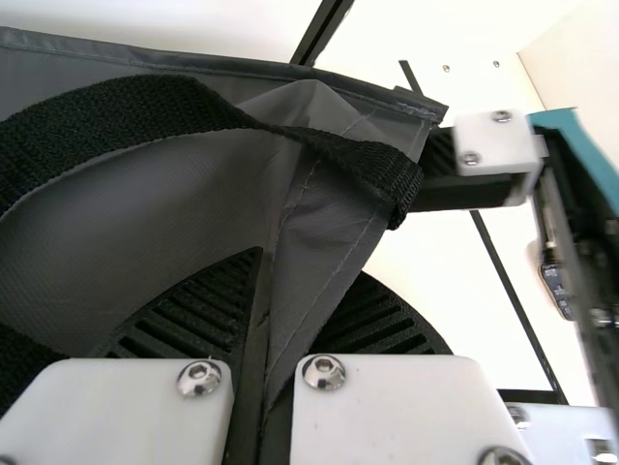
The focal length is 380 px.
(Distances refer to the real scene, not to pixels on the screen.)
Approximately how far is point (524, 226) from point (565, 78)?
0.306m

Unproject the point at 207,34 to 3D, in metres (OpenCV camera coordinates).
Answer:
(-0.100, -0.187, 0.365)

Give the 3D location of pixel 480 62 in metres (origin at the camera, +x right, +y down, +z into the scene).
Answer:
(0.301, -0.290, 0.661)

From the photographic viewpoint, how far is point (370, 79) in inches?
20.85

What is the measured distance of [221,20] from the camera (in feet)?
1.168

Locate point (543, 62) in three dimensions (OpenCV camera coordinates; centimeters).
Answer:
(43.3, -30.4, 69.3)

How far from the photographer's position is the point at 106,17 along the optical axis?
30.5cm

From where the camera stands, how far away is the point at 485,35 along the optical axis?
604 millimetres

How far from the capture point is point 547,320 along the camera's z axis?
541 mm

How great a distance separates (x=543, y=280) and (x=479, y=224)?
0.134m

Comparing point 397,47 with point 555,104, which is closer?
point 397,47

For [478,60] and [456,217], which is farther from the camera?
[478,60]

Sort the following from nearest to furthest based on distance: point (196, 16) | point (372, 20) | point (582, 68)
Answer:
1. point (196, 16)
2. point (372, 20)
3. point (582, 68)

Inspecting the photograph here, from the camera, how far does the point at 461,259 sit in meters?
0.502

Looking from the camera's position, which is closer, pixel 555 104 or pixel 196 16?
pixel 196 16

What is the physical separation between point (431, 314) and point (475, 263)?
110 millimetres

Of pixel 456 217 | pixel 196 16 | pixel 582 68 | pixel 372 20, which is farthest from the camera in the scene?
pixel 582 68

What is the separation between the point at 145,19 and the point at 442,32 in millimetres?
412

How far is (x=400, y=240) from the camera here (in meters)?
0.469

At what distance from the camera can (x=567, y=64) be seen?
66.2cm

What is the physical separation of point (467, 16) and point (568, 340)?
48.8 centimetres

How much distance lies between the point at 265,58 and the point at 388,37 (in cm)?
17.6

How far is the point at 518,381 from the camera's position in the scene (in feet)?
1.588
